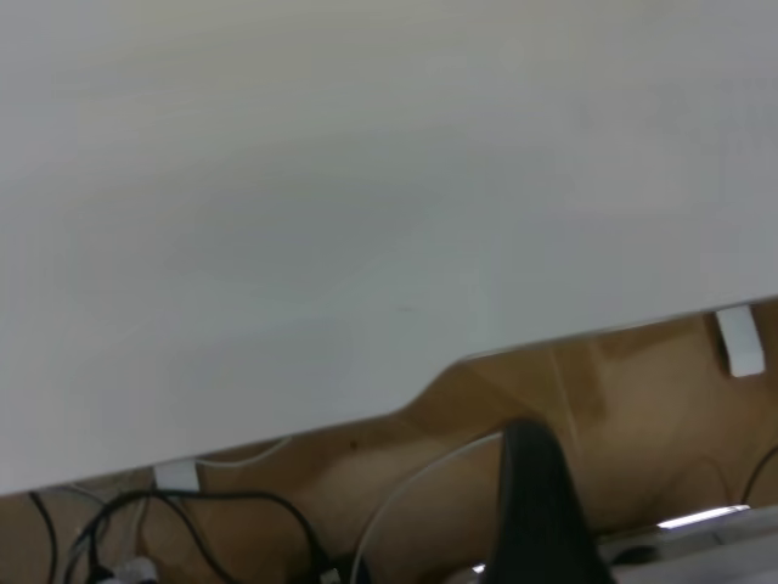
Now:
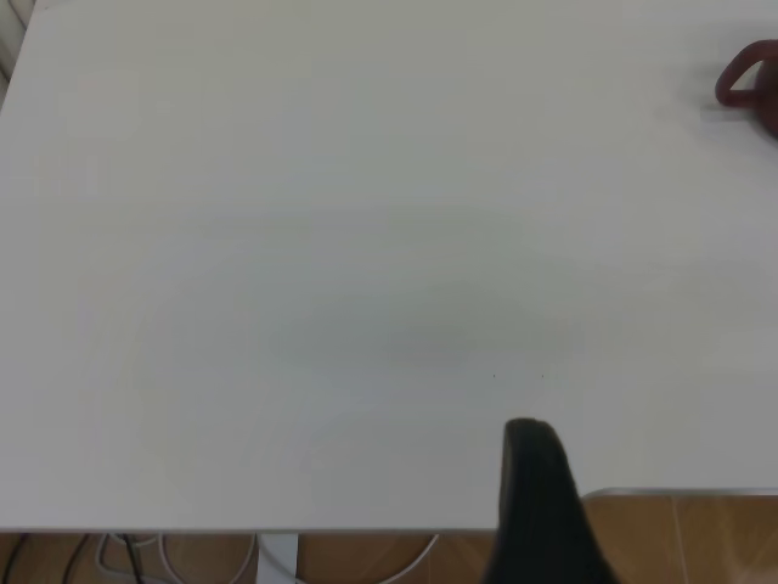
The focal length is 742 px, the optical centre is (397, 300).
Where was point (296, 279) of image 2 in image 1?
[102, 187]
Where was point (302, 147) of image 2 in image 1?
[76, 24]
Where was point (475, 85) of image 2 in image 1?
out of view
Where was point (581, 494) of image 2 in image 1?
[447, 366]
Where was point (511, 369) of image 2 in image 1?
[360, 251]
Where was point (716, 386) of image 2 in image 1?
[564, 232]
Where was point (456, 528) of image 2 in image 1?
[328, 425]
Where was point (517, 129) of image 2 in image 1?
out of view
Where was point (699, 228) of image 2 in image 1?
[533, 64]
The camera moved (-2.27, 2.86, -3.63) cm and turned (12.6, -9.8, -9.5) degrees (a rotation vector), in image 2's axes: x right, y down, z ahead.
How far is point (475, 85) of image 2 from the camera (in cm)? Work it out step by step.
Match in image 1: out of view, so can't triangulate
Estimated depth ≈ 60.2 cm
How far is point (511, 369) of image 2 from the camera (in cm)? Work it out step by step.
Match in image 1: (360, 251)
Lens distortion: small
With the camera's turn undone = (360, 251) rotated by (-12.6, 9.8, 9.5) degrees = (483, 420)
Disparity in y = 420 - 369 = 51 px
Pixels from centre = 420 - 300 = 120 px
Depth = (focal length * move down - pixels from centre * move ahead) / disparity = (742 * 2.86 - 120 * (-3.63)) / 51 = (2122.12 - (-435.6)) / 51 = 2557.72 / 51 = 50.2 cm
